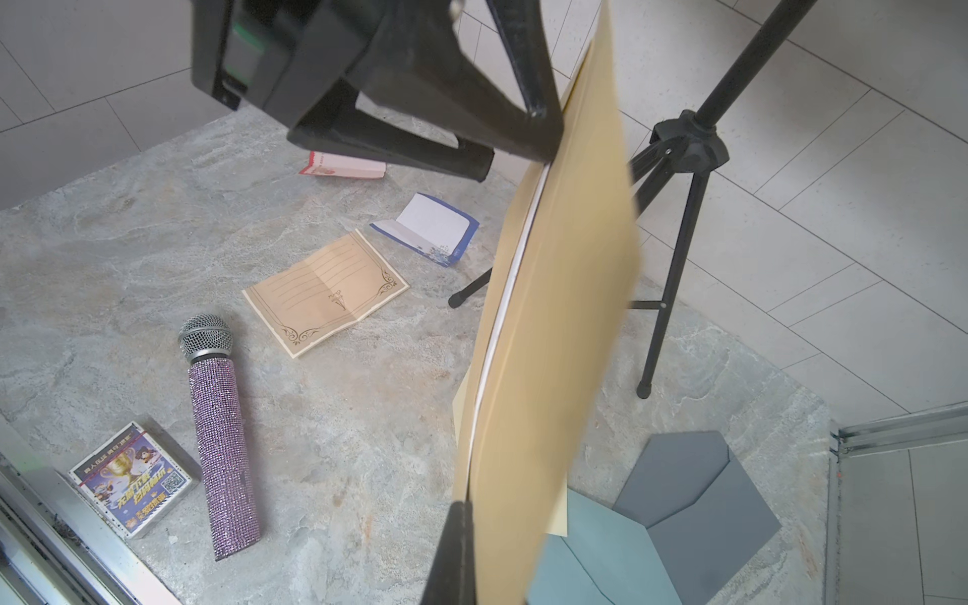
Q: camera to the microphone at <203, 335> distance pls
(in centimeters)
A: Around 37.4 centimeters.
